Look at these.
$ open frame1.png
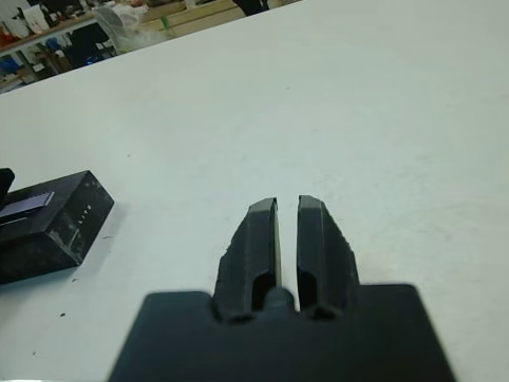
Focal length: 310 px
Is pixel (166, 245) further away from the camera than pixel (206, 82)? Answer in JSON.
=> {"value": false}
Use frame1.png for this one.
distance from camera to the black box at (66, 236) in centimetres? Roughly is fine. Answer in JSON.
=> {"value_cm": 17}
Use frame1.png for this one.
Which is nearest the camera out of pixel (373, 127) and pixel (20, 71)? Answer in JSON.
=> {"value": "pixel (373, 127)"}
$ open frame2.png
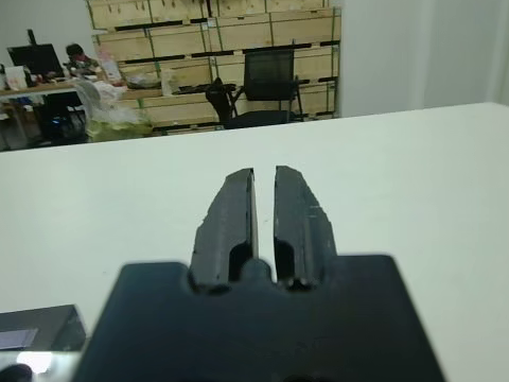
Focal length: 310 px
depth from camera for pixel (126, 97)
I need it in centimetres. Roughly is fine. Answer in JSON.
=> {"value_cm": 300}
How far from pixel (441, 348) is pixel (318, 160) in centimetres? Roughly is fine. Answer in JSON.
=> {"value_cm": 32}
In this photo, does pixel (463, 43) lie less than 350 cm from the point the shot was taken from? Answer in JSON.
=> {"value": true}
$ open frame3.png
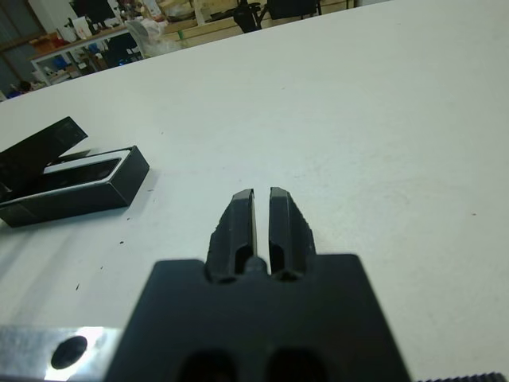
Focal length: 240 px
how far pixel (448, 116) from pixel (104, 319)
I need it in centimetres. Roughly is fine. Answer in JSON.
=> {"value_cm": 25}
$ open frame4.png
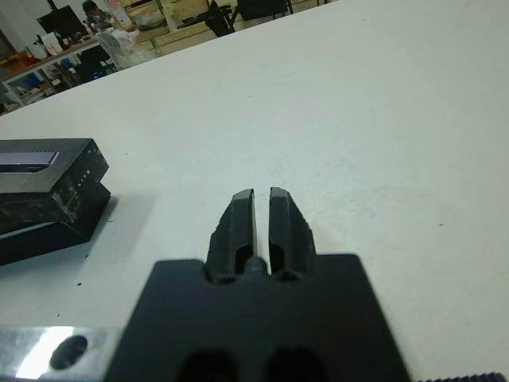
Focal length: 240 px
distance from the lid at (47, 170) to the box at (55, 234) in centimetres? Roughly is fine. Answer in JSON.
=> {"value_cm": 4}
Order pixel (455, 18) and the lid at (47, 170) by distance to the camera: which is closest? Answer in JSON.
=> {"value": "lid at (47, 170)"}
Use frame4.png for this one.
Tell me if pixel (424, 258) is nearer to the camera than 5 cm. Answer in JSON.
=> {"value": false}
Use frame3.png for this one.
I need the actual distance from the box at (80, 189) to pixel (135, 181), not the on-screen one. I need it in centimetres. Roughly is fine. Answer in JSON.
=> {"value_cm": 4}
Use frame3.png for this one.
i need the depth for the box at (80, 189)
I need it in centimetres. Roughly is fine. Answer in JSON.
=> {"value_cm": 16}
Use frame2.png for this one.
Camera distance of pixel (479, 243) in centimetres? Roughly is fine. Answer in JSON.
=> {"value_cm": 24}
